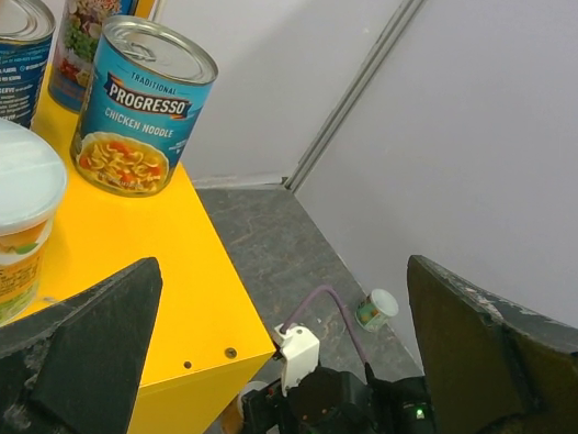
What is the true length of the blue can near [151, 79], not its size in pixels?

133 mm

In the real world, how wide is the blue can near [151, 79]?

77 mm

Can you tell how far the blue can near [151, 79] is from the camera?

281 mm

